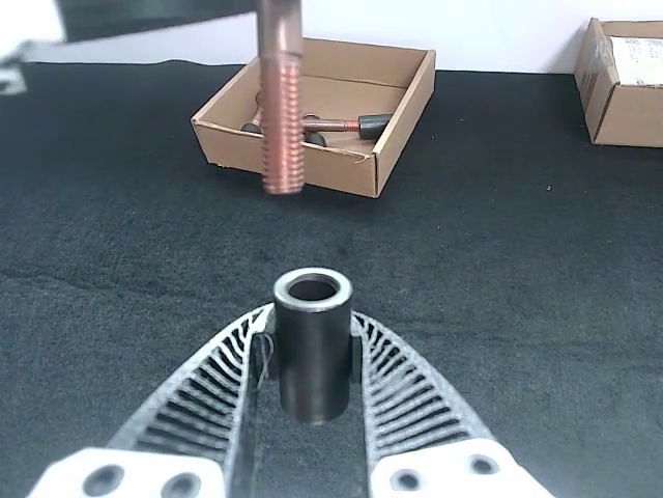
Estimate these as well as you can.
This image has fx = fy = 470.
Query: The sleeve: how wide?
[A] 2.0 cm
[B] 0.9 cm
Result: A
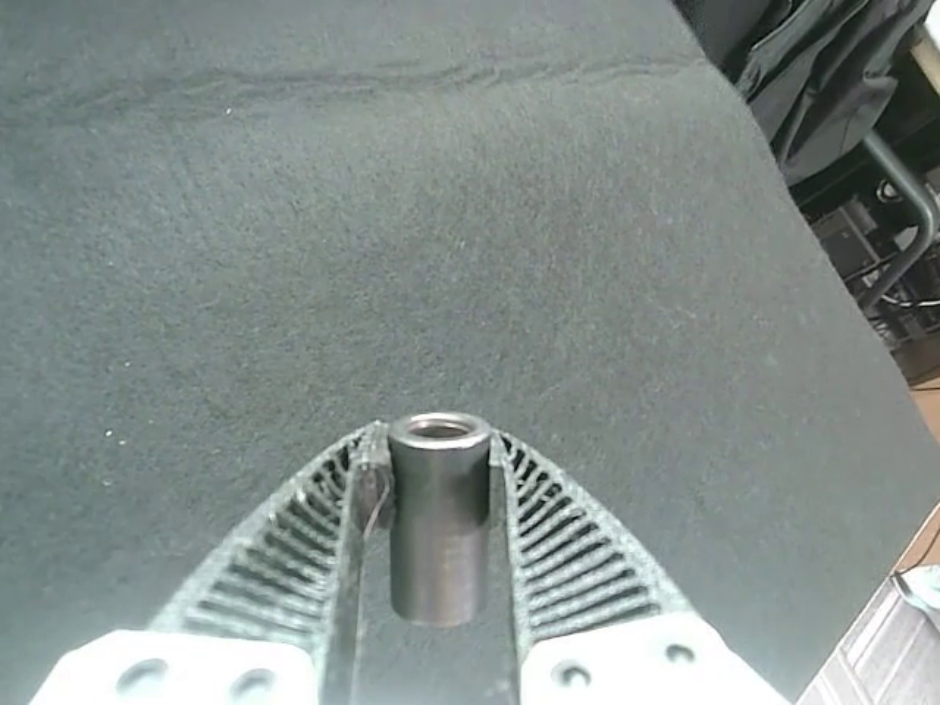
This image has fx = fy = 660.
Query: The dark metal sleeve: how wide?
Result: 1.8 cm
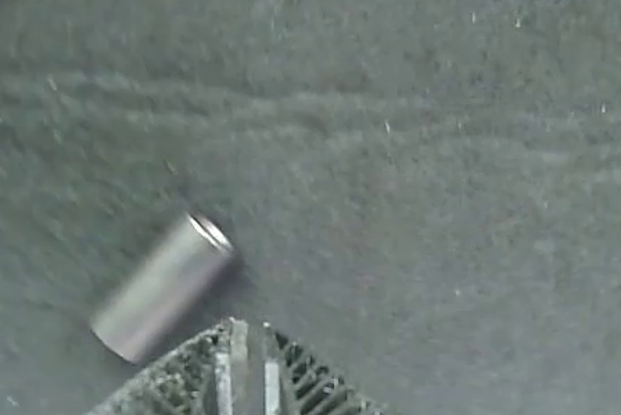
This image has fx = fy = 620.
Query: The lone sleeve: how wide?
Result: 1.6 cm
